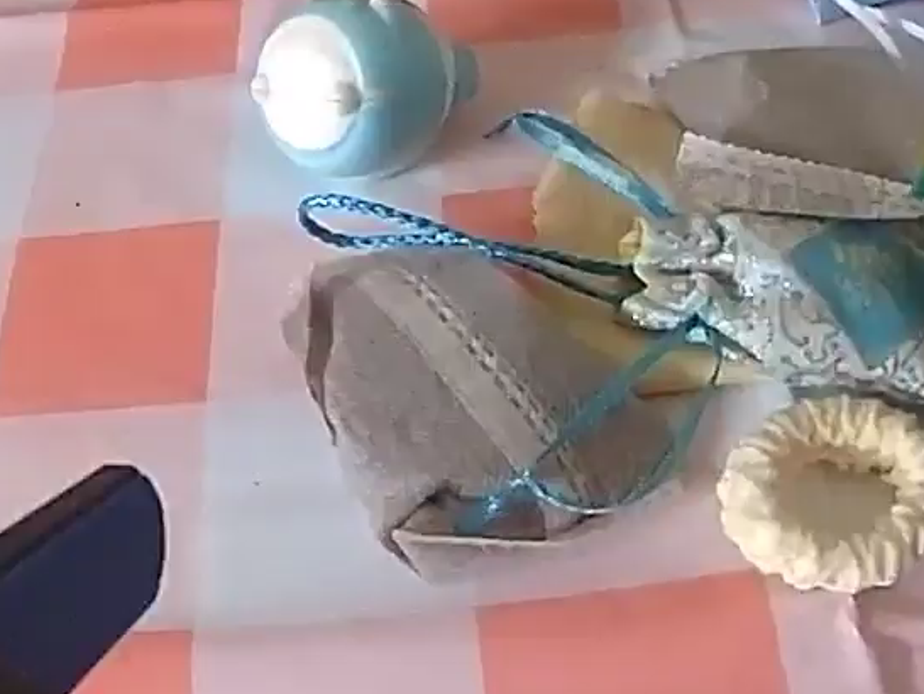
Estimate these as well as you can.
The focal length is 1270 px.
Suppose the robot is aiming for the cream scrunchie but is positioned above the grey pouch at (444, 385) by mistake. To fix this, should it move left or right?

right

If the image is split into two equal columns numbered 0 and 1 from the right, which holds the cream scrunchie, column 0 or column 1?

column 0

